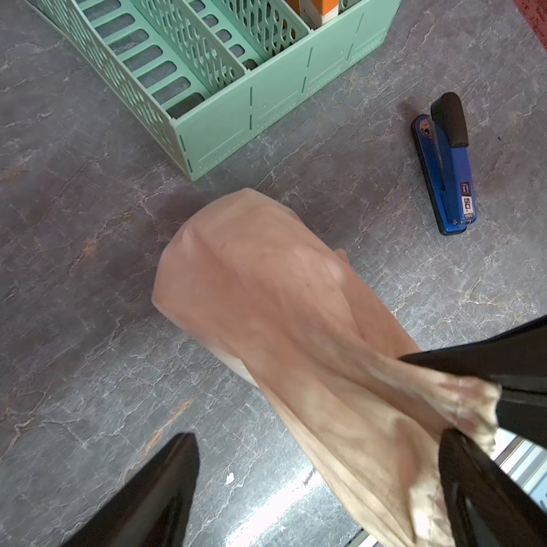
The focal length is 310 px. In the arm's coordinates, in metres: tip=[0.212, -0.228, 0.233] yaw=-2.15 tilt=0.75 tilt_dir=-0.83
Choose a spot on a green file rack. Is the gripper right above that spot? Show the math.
Green file rack: at (216, 105)
Spot straight below the gripper: (269, 383)
Error right in the picture ≈ -0.059 m
Error up in the picture ≈ 0.224 m
Picture right, in the arm's axes = (cos(yaw), sin(yaw)) = (cos(-2.15), sin(-2.15)) = (-0.547, -0.837)
Picture up, in the arm's axes = (-sin(yaw), cos(yaw)) = (0.837, -0.547)
Move = error right × picture right + error up × picture up = -0.059 × (-0.547, -0.837) + 0.224 × (0.837, -0.547) = (0.220, -0.073) m
Goal = tip + move = (0.212, -0.228) + (0.220, -0.073) = (0.432, -0.301) m
Distance to move = √(0.220² + (-0.073)²) = 0.232 m
Lined up (within 0.02 m)? 0.232 ≥ 0.02, so no
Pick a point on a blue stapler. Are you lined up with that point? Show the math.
Blue stapler: at (445, 166)
Spot straight below the gripper: (269, 383)
Error right in the picture ≈ 0.201 m
Error up in the picture ≈ 0.232 m
Picture right, in the arm's axes = (cos(yaw), sin(yaw)) = (cos(-2.15), sin(-2.15)) = (-0.547, -0.837)
Picture up, in the arm's axes = (-sin(yaw), cos(yaw)) = (0.837, -0.547)
Move = error right × picture right + error up × picture up = 0.201 × (-0.547, -0.837) + 0.232 × (0.837, -0.547) = (0.084, -0.295) m
Goal = tip + move = (0.212, -0.228) + (0.084, -0.295) = (0.296, -0.523) m
Distance to move = √(0.084² + (-0.295)²) = 0.307 m
Lined up (within 0.02 m)? 0.307 ≥ 0.02, so no
